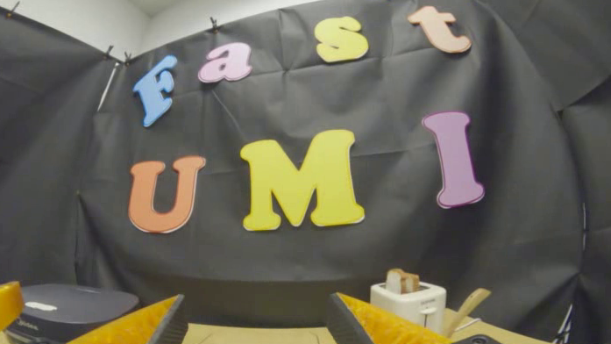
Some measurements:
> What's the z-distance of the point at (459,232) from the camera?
The depth is 23.4 in.
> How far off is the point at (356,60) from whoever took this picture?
Roughly 28.1 in.
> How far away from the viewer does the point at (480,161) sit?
Estimated at 23.7 in.
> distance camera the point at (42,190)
Approximately 23.2 in.
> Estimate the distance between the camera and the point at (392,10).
Somewhere near 28.6 in.
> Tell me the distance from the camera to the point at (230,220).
It's roughly 26.7 in from the lens.
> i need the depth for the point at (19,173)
I'd say 20.5 in.
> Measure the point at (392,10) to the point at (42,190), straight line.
48.1 in or so.
